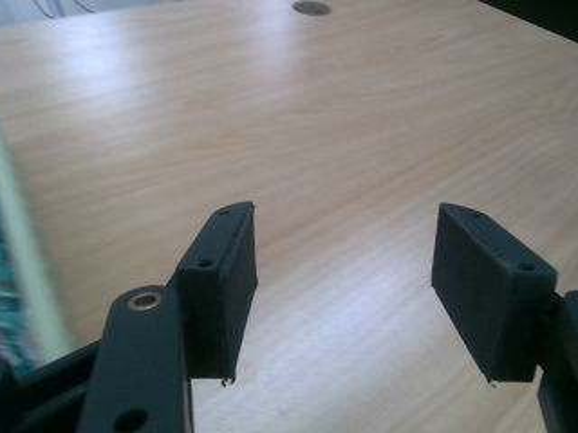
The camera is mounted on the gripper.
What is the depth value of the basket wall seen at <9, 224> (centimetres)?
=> 11.8 cm.
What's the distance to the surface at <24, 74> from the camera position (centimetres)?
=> 34.4 cm.
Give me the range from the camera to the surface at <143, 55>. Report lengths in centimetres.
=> 38.0 cm.
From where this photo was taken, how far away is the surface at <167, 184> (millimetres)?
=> 261 mm.
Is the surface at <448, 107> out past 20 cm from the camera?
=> Yes.
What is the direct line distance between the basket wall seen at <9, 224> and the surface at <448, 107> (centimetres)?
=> 33.8 cm.
